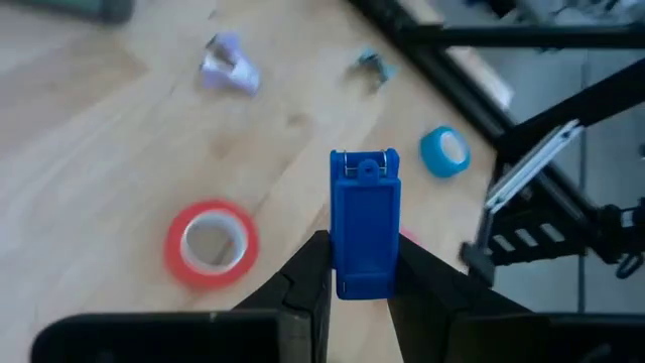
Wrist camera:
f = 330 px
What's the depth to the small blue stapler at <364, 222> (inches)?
3.3 inches
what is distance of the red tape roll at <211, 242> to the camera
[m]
0.243 metres
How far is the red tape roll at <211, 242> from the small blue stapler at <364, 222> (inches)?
7.4 inches
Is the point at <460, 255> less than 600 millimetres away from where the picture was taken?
Yes
